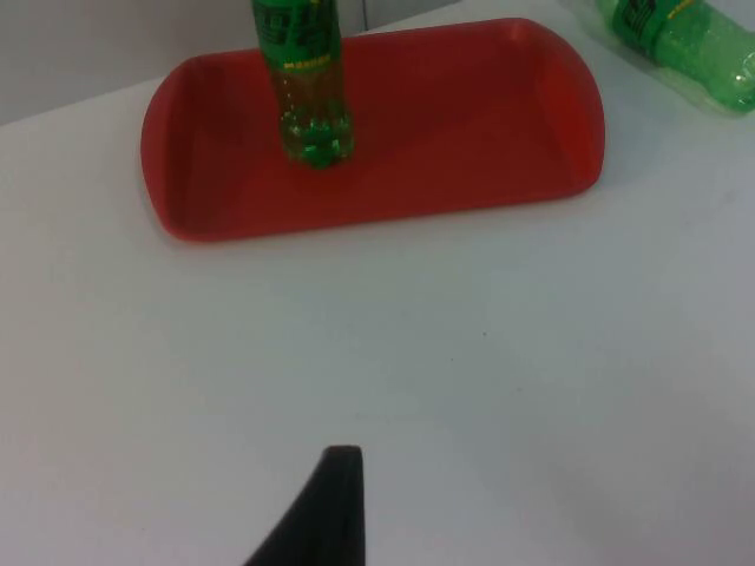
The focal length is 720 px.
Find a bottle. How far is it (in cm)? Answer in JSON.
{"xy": [297, 30], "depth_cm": 51.2}
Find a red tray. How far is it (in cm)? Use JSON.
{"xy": [478, 114], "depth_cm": 64.9}
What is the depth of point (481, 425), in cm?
45.0
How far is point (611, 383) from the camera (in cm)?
46.4
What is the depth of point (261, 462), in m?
0.44
